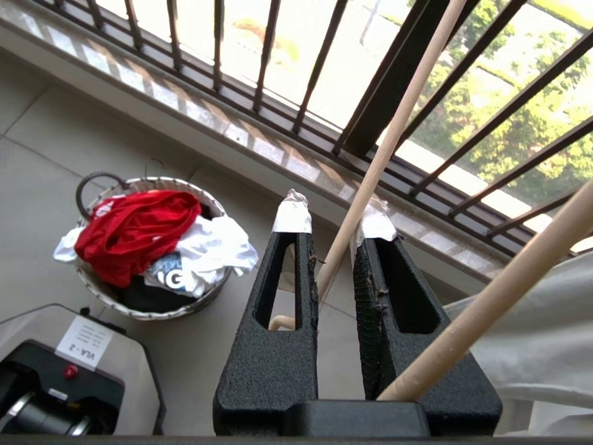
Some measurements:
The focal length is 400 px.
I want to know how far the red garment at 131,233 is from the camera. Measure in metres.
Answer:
Maybe 0.901m.
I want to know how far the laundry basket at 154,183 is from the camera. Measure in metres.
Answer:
Maybe 1.040m.
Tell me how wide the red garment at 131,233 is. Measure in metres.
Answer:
0.177m
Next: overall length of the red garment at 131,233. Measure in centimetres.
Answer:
I'd guess 25.1cm.
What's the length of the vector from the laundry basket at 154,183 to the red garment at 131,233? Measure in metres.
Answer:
I get 0.188m.
